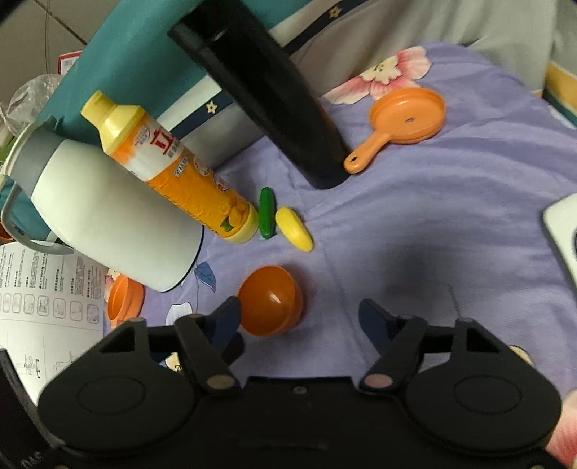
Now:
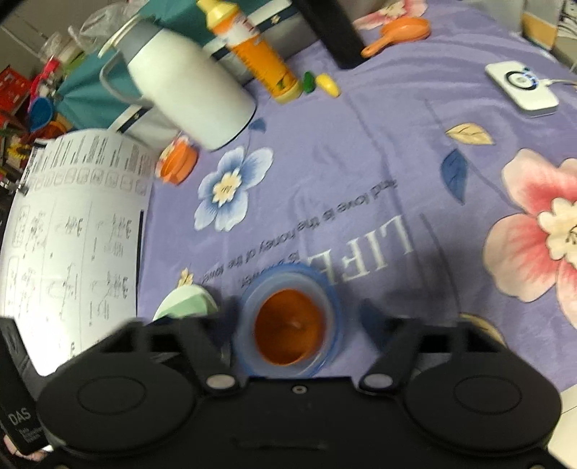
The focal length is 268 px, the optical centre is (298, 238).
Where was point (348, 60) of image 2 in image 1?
[324, 174]
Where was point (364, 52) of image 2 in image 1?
[348, 166]
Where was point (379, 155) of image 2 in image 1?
hidden
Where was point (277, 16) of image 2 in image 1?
[212, 104]
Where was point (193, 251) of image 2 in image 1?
hidden
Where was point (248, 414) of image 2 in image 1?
on the gripper
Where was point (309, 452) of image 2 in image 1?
on the gripper
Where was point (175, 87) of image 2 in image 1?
[90, 233]
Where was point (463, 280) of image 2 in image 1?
out of view
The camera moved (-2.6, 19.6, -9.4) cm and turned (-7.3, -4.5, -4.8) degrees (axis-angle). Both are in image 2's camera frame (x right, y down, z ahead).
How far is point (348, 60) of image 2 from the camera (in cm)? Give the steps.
Match in image 1: (324, 174)
Lens distortion: too large to triangulate
Estimated depth ≈ 36.4 cm
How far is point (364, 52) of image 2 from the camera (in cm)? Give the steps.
Match in image 1: (348, 166)
Lens distortion: too large to triangulate
Estimated depth ≈ 34.4 cm
